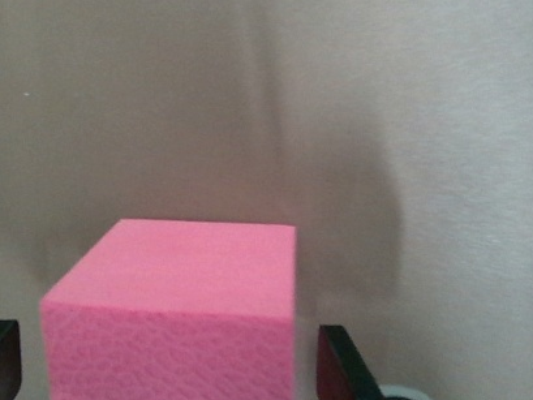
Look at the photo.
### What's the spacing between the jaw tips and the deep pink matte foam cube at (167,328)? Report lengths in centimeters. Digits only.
5.6

